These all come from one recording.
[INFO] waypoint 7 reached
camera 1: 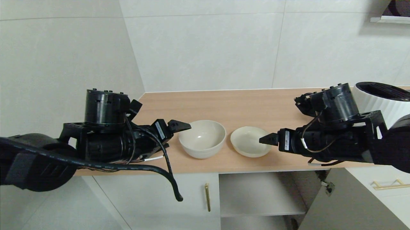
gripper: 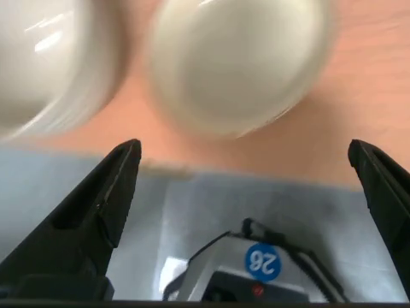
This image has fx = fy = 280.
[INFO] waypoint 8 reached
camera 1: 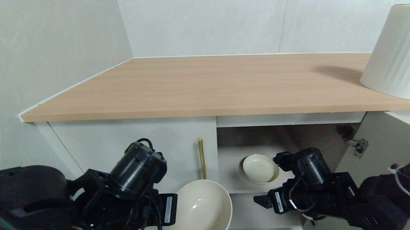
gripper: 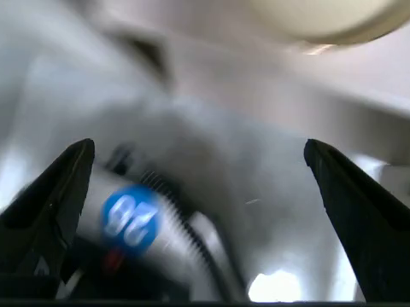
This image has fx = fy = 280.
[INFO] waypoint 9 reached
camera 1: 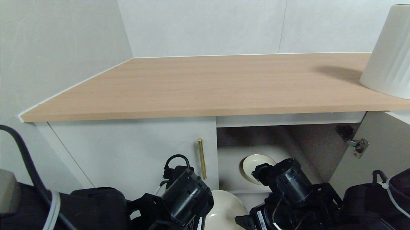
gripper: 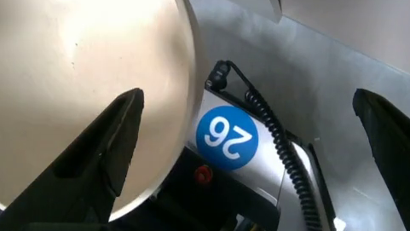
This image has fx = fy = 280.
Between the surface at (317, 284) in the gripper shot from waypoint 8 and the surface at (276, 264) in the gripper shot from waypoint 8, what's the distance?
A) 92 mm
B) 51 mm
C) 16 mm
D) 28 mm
A) 92 mm

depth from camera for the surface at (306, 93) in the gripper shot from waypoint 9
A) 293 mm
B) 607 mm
B) 607 mm

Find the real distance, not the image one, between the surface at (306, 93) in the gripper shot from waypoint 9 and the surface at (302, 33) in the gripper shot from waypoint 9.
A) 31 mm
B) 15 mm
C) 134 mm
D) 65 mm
C) 134 mm

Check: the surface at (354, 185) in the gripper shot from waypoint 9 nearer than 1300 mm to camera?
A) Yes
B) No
A) Yes

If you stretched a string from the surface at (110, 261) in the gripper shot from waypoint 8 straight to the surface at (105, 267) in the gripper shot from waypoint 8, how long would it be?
15 mm

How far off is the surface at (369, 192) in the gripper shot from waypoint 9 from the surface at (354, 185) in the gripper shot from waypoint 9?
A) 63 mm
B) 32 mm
B) 32 mm

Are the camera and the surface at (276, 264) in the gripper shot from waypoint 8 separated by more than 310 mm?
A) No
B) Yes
B) Yes

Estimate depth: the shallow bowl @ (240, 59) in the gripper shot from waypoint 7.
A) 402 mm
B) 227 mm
B) 227 mm

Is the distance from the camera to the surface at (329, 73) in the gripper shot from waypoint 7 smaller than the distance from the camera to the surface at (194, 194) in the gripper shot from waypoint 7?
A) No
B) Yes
B) Yes

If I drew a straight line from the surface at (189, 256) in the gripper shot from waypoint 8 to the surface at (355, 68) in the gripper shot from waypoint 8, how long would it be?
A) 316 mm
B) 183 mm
A) 316 mm

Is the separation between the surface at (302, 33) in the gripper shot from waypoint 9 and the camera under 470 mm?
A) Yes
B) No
B) No

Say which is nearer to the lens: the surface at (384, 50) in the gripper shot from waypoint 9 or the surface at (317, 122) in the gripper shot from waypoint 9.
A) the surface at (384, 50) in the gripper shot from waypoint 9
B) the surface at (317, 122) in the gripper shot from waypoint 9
A) the surface at (384, 50) in the gripper shot from waypoint 9

